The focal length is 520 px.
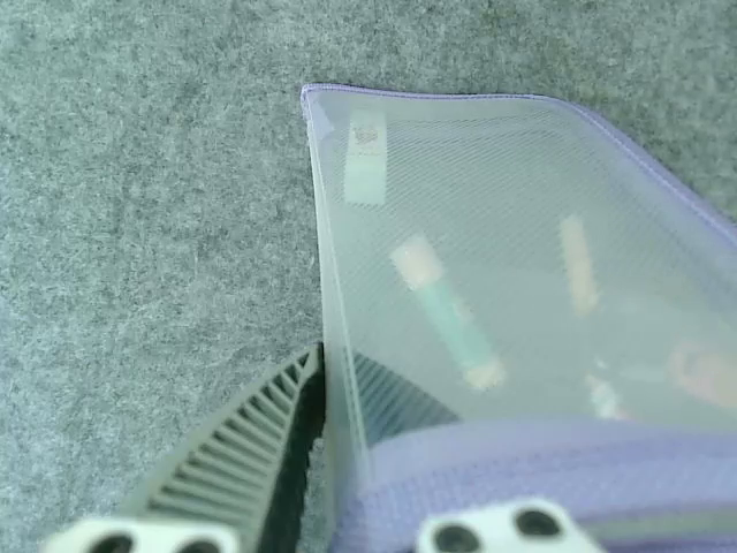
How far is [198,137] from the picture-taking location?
23.6cm

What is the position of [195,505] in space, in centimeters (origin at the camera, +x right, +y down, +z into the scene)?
(-2.7, 3.5, 8.1)

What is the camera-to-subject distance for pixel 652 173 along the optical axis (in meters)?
0.25

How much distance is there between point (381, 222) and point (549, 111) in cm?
9.8

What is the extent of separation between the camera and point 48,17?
22.1 centimetres

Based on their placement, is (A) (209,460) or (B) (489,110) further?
(B) (489,110)

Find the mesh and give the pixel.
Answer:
(448,326)

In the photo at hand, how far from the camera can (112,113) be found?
0.23 metres

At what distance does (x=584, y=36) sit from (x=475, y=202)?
0.10 meters

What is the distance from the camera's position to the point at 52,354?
239 mm

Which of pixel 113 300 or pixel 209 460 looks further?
pixel 113 300

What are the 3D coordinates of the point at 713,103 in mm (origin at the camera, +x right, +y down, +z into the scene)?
(176, -88, 265)

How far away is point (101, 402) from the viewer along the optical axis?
245mm

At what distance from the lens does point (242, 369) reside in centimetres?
25.1

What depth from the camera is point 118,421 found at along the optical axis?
0.808 feet

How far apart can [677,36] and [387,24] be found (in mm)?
146

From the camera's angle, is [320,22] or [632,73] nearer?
[320,22]

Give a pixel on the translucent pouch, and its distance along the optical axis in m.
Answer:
(507, 230), 0.233 m

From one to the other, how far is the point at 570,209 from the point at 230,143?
15.9 cm
